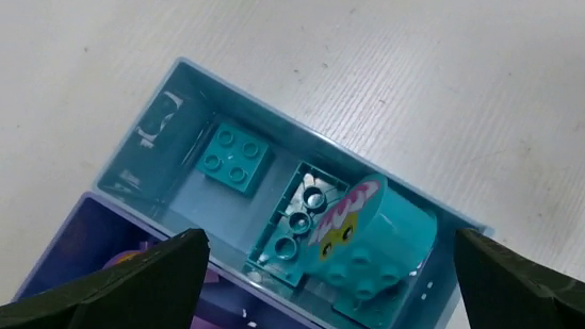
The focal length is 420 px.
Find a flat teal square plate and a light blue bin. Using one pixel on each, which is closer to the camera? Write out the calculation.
Flat teal square plate: pixel (237, 154), depth: about 23.7 cm
Light blue bin: pixel (155, 138), depth: about 20.5 cm
Depths: 20.5 < 23.7
Answer: light blue bin
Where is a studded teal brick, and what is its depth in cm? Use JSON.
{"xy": [290, 229], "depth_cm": 23.1}
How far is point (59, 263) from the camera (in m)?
0.188
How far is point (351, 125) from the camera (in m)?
0.265
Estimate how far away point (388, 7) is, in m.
0.278
